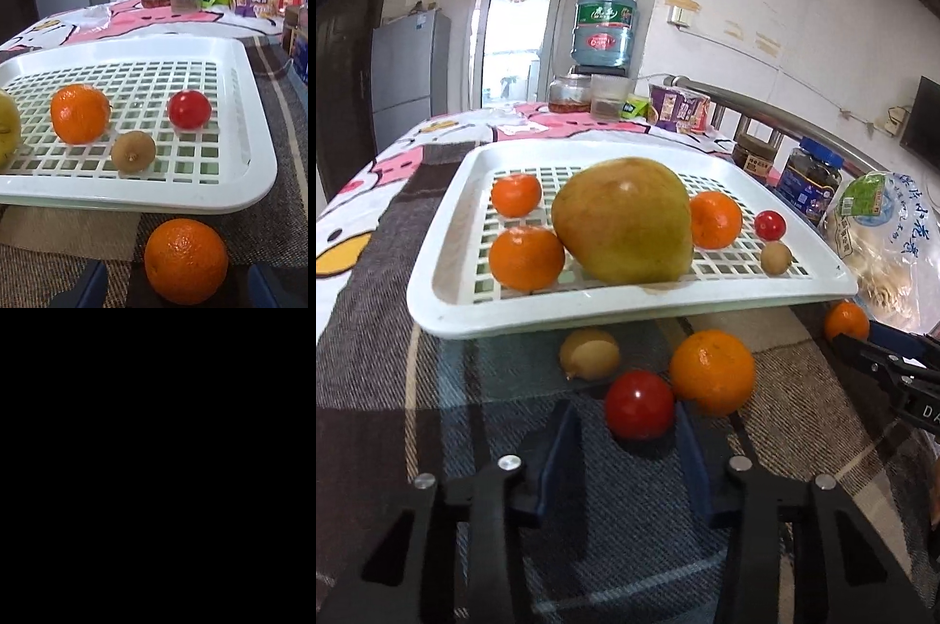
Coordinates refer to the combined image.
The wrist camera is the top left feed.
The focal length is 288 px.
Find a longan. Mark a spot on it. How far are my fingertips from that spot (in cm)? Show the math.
Where the fingertips would meet: at (176, 270), depth ≈ 12.9 cm
Longan: at (133, 152), depth ≈ 16.3 cm
Forward = object depth − fingertip depth = 16.3 − 12.9 = 3.4 cm
Right of the fingertips ≈ -2.5 cm
Down from the fingertips ≈ -5.9 cm
Straight-line distance = √(forward² + right² + down²) = √(3.4² + (-2.5)² + (-5.9)²) = 7.3 cm
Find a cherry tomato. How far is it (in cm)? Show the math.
Location: (189, 109)
Edge pixels: (168, 116), (211, 105)
Size in the image = √((211 − 168)² + (116 − 105)²) = 44 px
Real size ≈ 3.1 cm
Distance = focal length × real size ÷ size in the image = 288 × 3.1 ÷ 44 = 20.3 cm
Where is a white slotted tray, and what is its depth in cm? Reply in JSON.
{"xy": [252, 179], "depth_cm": 13.6}
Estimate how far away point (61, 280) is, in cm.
14.0
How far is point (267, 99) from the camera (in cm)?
25.2
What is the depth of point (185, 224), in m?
0.12
